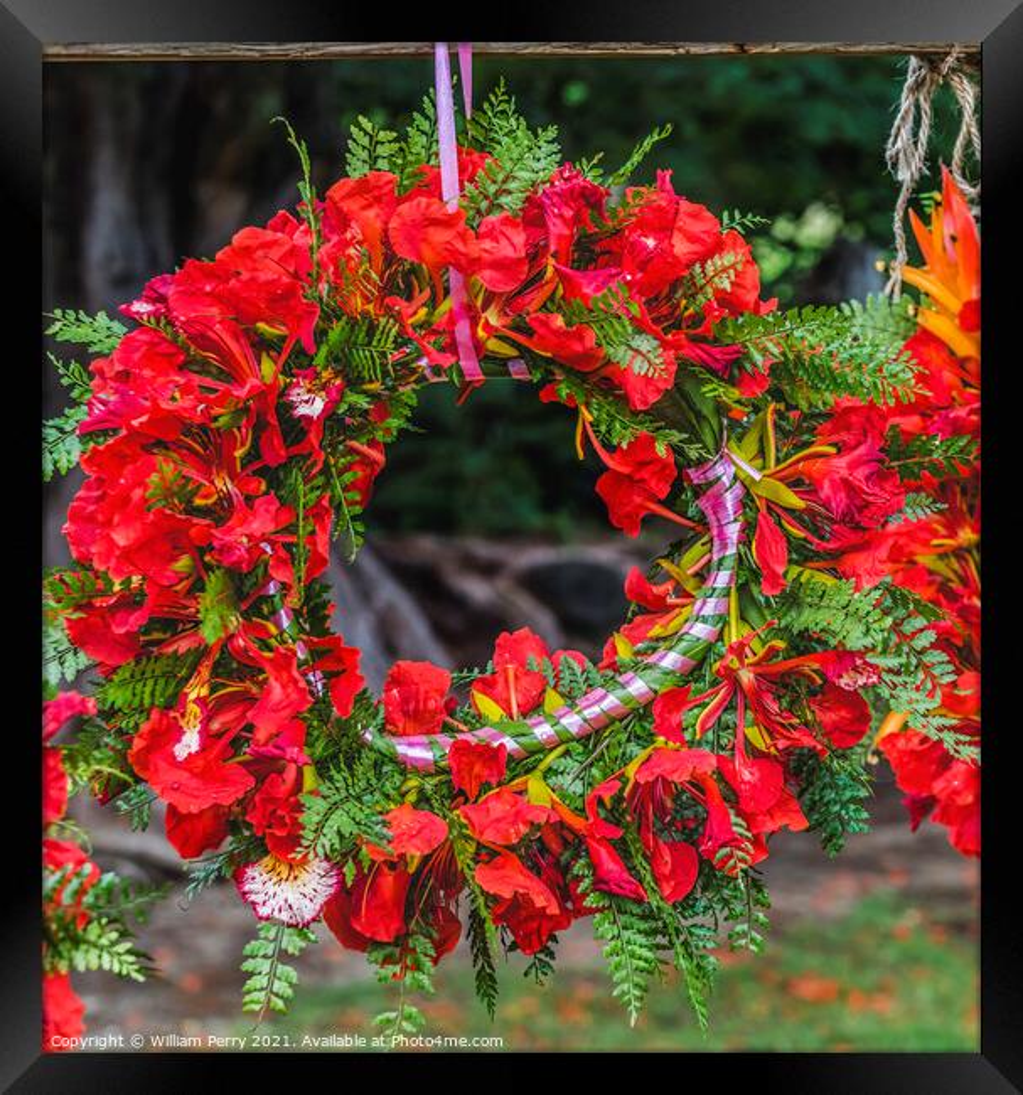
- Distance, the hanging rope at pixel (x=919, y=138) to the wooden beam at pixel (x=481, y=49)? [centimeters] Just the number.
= 26.5
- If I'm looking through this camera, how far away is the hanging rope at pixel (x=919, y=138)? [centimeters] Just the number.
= 108.2
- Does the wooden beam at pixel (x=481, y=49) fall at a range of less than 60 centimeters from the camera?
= No
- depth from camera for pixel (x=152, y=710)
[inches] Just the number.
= 38.0
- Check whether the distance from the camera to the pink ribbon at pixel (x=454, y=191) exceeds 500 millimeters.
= Yes
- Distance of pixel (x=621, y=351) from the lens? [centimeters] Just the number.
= 95.3
